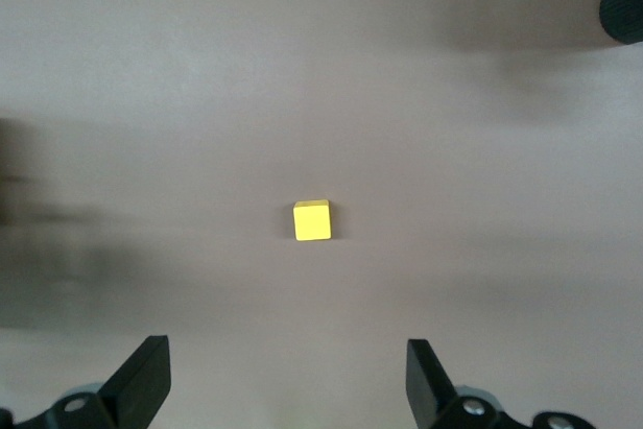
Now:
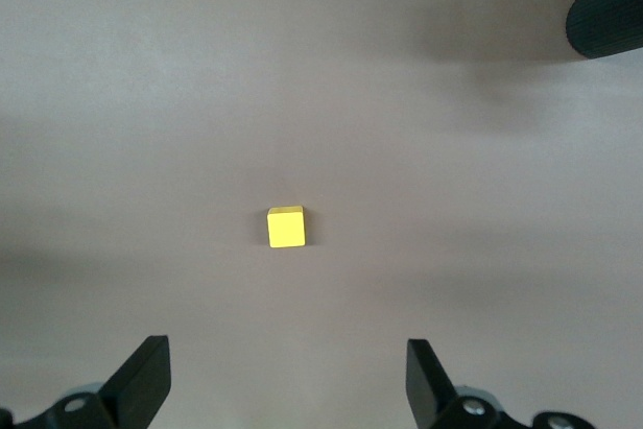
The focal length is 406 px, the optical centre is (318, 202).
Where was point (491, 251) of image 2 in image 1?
[520, 245]
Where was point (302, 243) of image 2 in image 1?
[328, 237]
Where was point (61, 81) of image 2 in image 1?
[97, 82]
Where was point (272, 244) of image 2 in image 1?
[299, 238]
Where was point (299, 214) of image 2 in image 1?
[324, 207]
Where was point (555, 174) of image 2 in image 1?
[589, 166]
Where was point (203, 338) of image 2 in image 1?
[231, 330]
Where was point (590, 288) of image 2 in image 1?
[628, 284]
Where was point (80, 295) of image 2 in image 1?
[116, 287]
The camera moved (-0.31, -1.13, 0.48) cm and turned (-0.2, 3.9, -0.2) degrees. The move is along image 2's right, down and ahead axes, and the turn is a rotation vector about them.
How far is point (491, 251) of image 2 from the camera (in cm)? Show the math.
Same point in image 1: (520, 245)
Lens distortion: small
Without the rotation = (520, 245) rotated by (0.2, -3.9, 0.2) degrees = (486, 243)
Disparity in y = 243 - 251 = -8 px, too small to triangulate
Estimated depth ≈ 63.0 cm
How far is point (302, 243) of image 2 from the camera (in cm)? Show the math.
Same point in image 1: (328, 237)
Lens distortion: small
Without the rotation = (328, 237) rotated by (0.2, -3.9, 0.2) degrees = (300, 236)
Disparity in y = 236 - 243 = -7 px, too small to triangulate
Estimated depth ≈ 56.1 cm
